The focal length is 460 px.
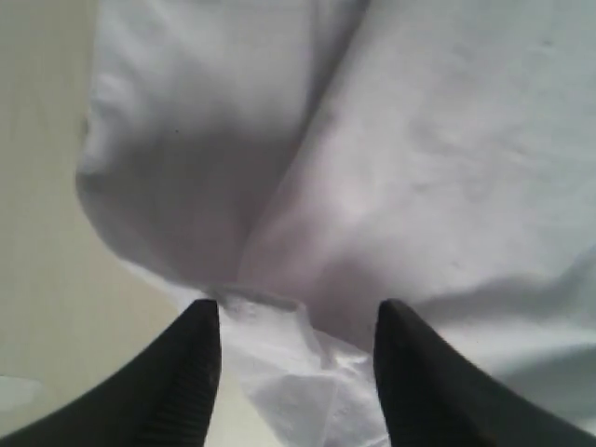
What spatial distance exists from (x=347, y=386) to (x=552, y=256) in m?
0.091

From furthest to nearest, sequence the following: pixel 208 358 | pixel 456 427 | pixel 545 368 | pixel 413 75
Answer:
1. pixel 545 368
2. pixel 413 75
3. pixel 208 358
4. pixel 456 427

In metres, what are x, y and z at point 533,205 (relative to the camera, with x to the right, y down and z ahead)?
(0.083, 0.000, 0.162)

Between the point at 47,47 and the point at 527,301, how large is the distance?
0.191 meters

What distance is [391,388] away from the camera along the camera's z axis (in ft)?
0.342

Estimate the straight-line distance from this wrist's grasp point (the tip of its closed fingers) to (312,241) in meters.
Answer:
0.053

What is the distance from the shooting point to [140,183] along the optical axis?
16.9 centimetres

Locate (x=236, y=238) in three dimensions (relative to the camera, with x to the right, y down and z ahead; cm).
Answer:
(-2.3, 1.3, 17.2)

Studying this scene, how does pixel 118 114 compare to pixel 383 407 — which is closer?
pixel 383 407

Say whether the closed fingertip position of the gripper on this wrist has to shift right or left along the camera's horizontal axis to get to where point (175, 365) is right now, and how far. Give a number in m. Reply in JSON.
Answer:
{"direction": "left", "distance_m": 0.021}

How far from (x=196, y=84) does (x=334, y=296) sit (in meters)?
0.092

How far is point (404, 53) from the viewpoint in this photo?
5.87 inches

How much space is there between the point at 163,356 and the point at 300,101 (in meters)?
0.097

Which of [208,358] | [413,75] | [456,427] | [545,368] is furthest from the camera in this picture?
[545,368]

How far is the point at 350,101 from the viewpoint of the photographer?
0.153 metres

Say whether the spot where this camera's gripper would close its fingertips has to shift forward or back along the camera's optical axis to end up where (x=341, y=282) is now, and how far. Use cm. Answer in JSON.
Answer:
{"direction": "forward", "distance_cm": 5.4}

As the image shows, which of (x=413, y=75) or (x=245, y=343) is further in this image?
(x=245, y=343)

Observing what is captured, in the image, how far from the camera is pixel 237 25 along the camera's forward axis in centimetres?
14.9

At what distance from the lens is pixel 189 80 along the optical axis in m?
0.156

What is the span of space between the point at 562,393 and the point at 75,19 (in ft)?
0.727

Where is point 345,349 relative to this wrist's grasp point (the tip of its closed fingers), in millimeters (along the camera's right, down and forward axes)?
(20, 25, 59)

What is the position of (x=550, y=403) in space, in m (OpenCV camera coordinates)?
(0.098, 0.077, 0.179)

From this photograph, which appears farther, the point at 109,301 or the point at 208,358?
the point at 109,301

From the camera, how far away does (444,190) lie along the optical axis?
0.162 m

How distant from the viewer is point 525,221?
16.3cm

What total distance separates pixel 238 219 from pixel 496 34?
0.106 metres

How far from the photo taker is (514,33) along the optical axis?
0.477 ft
